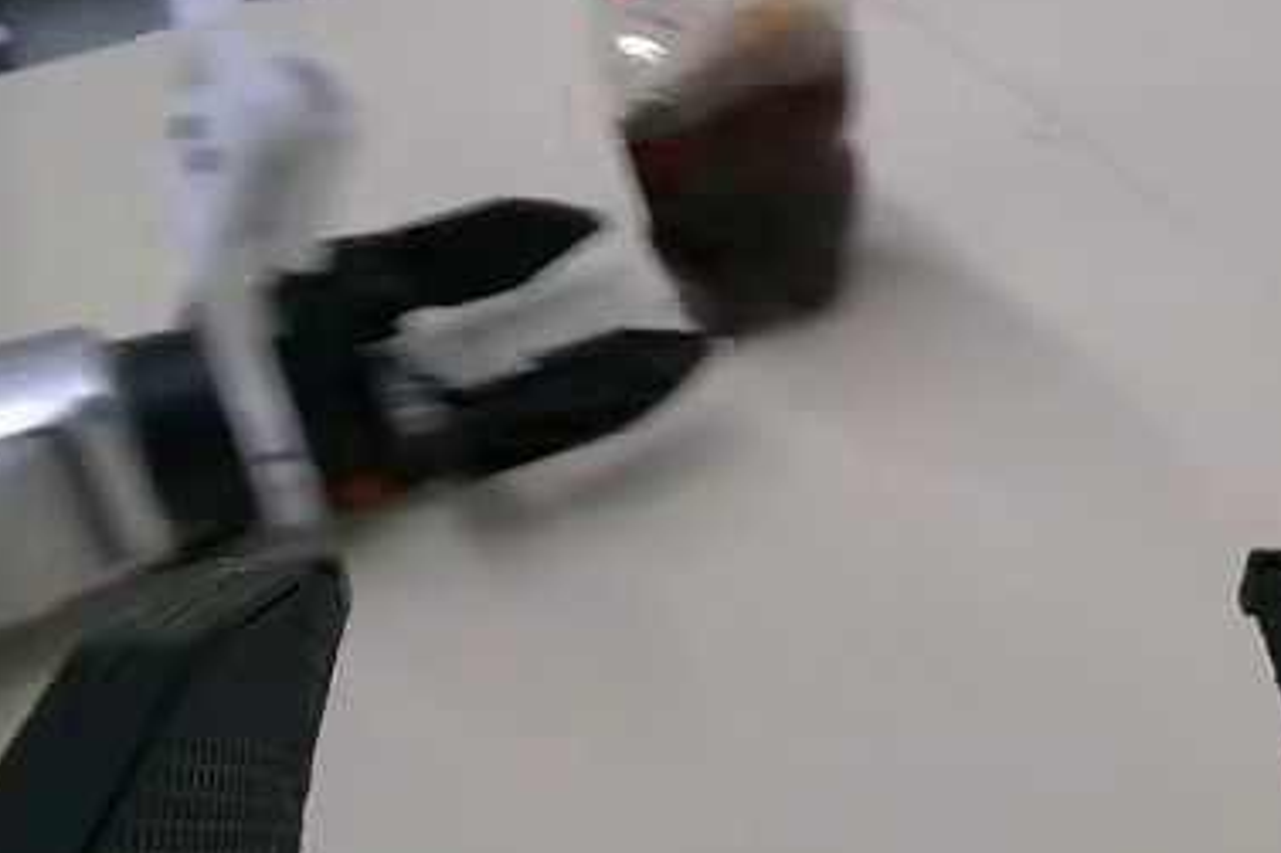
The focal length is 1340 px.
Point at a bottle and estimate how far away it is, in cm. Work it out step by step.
Position in the image: (728, 49)
Edges: (604, 35), (849, 23)
Size in the image = sqrt((849 - 604)^2 + (35 - 23)^2) = 245 px
Actual size ≈ 6.5 cm
Depth = focal length * actual size / size in the image = 1340 * 6.5 / 245 = 35.6 cm
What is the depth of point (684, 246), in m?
0.37
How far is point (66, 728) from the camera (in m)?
0.07
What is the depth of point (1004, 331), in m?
0.38
